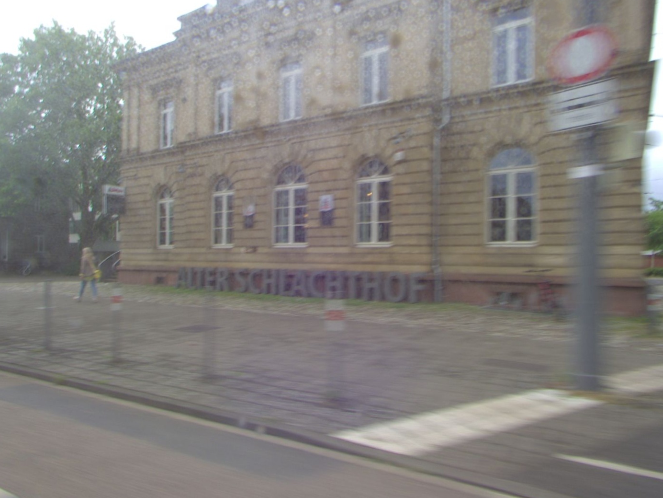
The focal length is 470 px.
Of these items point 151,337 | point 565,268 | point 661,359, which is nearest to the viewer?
point 661,359

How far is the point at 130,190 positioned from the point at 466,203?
1604cm

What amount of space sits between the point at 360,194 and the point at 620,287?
7888mm

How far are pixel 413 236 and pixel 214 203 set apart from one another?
28.8 ft

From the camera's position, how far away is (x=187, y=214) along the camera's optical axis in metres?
19.4

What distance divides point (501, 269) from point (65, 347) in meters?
10.9

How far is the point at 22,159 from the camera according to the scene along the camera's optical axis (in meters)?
34.3

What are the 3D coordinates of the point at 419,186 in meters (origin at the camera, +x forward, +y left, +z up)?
(14.16, -2.61, 1.80)

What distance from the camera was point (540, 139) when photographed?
1295 centimetres

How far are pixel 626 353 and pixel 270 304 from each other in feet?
30.0

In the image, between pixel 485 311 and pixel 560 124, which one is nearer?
pixel 560 124

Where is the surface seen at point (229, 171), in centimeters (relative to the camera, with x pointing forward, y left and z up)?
(1824, 399, 290)

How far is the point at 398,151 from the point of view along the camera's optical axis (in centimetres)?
1455

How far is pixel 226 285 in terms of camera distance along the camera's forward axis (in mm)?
17542

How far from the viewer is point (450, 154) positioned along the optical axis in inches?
559

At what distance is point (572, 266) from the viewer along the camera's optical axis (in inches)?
491

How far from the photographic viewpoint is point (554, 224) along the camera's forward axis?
1274 centimetres

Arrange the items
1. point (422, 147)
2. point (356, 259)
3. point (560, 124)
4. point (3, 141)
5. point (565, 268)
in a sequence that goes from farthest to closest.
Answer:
point (3, 141) → point (356, 259) → point (422, 147) → point (565, 268) → point (560, 124)

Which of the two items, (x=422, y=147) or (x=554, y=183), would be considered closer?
(x=554, y=183)

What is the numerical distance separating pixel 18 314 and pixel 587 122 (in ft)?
42.7

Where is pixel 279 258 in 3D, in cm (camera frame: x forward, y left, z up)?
(1682, 188, -32)

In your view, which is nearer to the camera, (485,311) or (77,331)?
(77,331)

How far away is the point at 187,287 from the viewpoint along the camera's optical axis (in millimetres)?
18559
